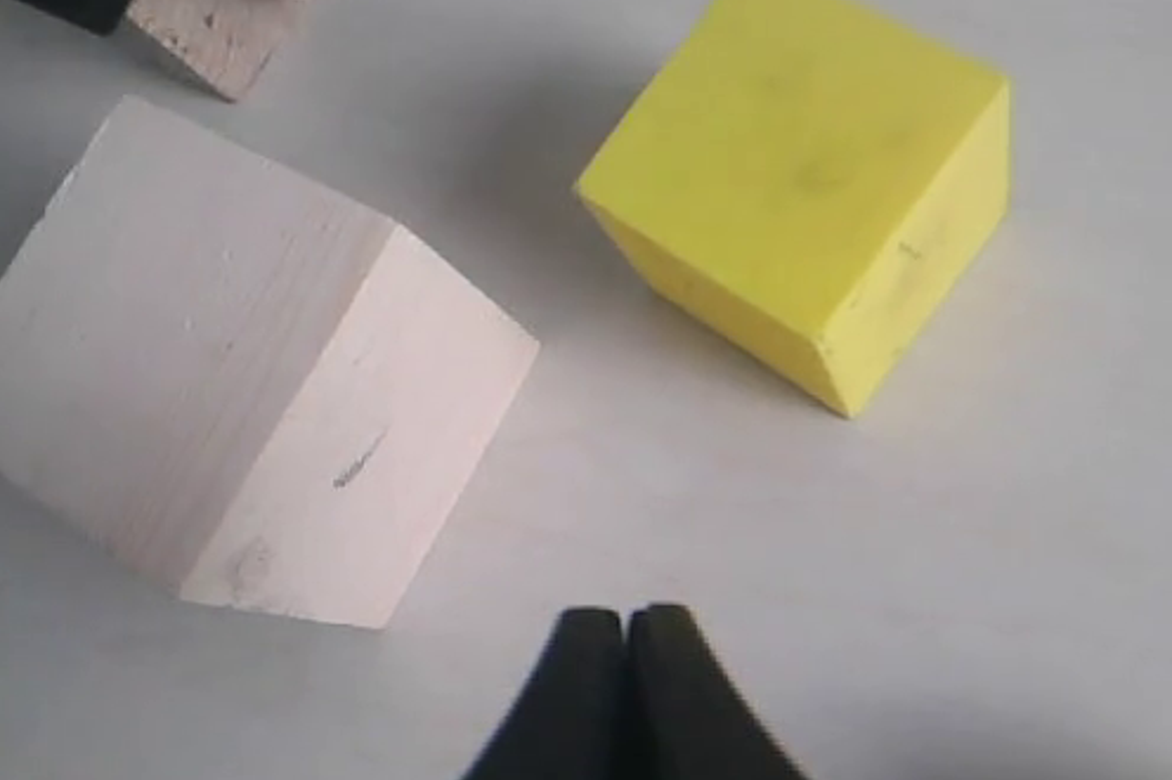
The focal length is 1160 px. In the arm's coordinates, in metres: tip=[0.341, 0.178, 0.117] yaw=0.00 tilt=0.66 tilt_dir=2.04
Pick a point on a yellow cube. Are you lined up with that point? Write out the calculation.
Yellow cube: pixel (799, 180)
Where the gripper would land, going straight down: (820, 667)
Error right in the image ≈ 0.006 m
Error up in the image ≈ 0.089 m
Image right, in the arm's axes = (cos(yaw), sin(yaw)) = (cos(0.00), sin(0.00)) = (1.000, 0.000)
Image up, in the arm's axes = (-sin(yaw), cos(yaw)) = (0.000, 1.000)
Move = error right × image right + error up × image up = 0.006 × (1.000, 0.000) + 0.089 × (0.000, 1.000) = (0.006, 0.089) m
New position = tip + move = (0.341, 0.178) + (0.006, 0.089) = (0.347, 0.267) m
Distance to move = √(0.006² + 0.089²) = 0.089 m
Lined up (within 0.02 m)? 0.089 ≥ 0.02, so no
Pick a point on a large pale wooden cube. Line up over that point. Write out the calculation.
Large pale wooden cube: pixel (218, 362)
Where the gripper would land, going straight down: (820, 667)
Error right in the image ≈ -0.103 m
Error up in the image ≈ 0.055 m
Image right, in the arm's axes = (cos(yaw), sin(yaw)) = (cos(0.00), sin(0.00)) = (1.000, 0.000)
Image up, in the arm's axes = (-sin(yaw), cos(yaw)) = (0.000, 1.000)
Move = error right × image right + error up × image up = -0.103 × (1.000, 0.000) + 0.055 × (0.000, 1.000) = (-0.103, 0.055) m
New position = tip + move = (0.341, 0.178) + (-0.103, 0.055) = (0.238, 0.233) m
Distance to move = √((-0.103)² + 0.055²) = 0.117 m
Lined up to begin with (within 0.02 m)? 0.117 ≥ 0.02, so no
